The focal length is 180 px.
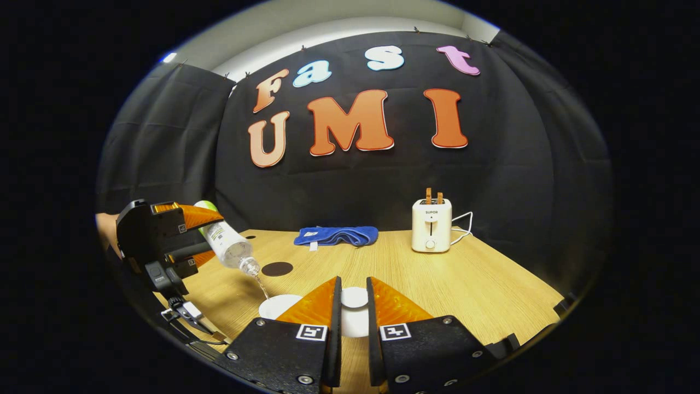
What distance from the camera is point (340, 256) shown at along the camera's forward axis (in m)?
0.49

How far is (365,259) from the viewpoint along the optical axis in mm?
465

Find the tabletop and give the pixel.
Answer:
(493,290)

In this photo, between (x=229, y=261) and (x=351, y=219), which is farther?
(x=351, y=219)

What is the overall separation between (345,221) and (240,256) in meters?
0.54

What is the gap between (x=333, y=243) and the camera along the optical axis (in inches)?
23.68

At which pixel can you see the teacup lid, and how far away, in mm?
(354, 298), 113 mm

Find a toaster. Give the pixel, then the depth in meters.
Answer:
(431, 224), 0.422 meters

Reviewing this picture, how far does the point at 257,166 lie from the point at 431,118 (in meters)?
0.84

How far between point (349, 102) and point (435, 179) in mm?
500

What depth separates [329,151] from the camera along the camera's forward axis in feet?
2.24

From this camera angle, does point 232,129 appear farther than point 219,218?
Yes

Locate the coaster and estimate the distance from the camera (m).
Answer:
[276,268], 0.416 m

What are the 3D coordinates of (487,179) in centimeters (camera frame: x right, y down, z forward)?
(49.9, -9.1, 49.5)

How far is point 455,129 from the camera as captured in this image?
0.50 meters

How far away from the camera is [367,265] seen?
0.42 metres

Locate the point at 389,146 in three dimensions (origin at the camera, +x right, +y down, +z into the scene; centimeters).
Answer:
(14.0, -23.0, 60.6)

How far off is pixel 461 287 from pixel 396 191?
45.4 cm

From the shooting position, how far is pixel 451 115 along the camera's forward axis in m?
0.49

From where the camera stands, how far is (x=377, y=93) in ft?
1.91

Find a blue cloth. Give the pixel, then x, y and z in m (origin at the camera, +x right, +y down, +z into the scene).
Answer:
(336, 235), at (-0.054, 0.139, 0.615)

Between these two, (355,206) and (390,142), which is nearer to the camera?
(390,142)
